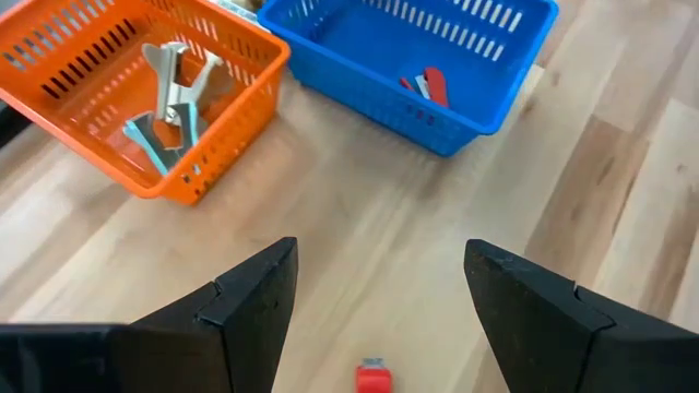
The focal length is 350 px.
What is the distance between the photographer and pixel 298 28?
0.802 feet

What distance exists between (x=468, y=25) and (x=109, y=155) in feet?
0.856

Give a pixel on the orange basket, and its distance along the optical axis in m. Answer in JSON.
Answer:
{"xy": [130, 98], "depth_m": 0.251}

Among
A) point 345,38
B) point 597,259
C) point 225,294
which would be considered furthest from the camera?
point 345,38

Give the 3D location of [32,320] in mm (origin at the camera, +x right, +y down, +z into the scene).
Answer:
(-181, 68, 198)

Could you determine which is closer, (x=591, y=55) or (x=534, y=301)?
(x=534, y=301)

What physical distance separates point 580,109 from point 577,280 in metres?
0.130

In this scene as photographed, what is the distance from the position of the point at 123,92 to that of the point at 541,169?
301 mm

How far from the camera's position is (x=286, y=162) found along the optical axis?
0.240 m

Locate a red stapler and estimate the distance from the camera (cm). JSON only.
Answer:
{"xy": [425, 84], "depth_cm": 24.7}

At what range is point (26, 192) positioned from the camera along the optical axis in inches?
8.90

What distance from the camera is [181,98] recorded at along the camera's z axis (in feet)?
0.756

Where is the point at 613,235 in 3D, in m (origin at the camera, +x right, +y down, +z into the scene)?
(0.169, 0.023, 0.227)

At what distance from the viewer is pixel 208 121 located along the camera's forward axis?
24.4 centimetres

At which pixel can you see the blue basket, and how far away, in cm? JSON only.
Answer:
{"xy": [438, 55], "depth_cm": 27.4}

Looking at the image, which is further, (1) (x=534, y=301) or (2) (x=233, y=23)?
(2) (x=233, y=23)

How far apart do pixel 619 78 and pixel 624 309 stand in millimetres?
289

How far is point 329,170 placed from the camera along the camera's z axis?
0.781 ft

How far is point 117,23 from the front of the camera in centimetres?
25.2

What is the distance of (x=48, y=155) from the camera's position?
9.31 inches
